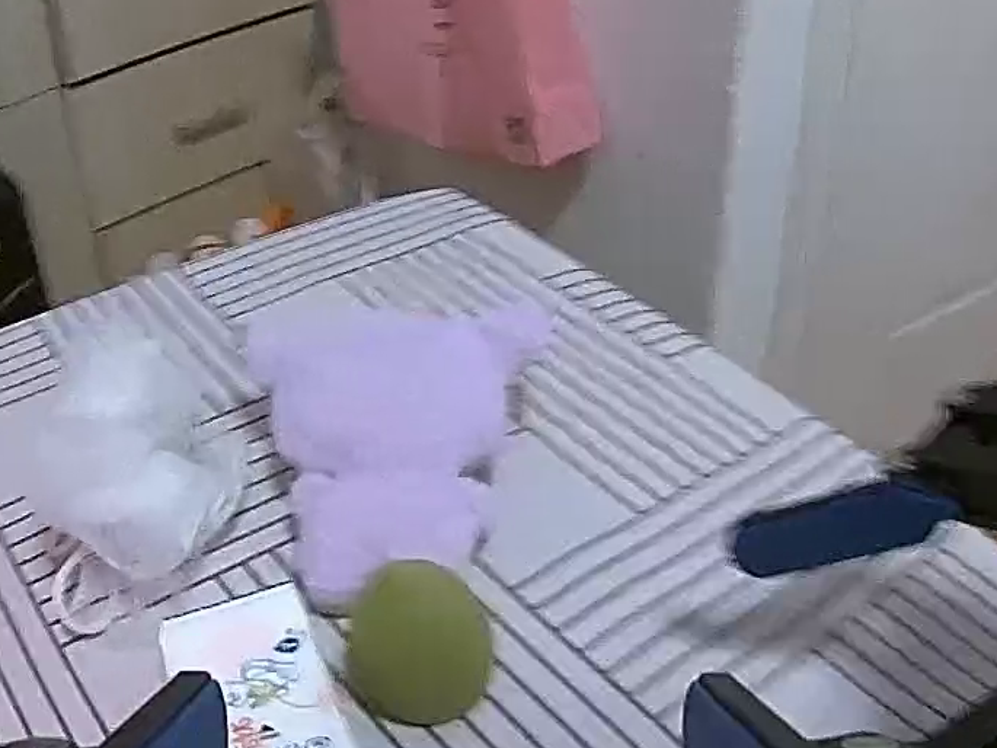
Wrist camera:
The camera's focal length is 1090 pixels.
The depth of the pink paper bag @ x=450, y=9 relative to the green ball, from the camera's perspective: farther.
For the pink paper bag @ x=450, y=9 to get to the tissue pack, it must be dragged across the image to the left.
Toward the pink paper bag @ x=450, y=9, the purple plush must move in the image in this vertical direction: up.
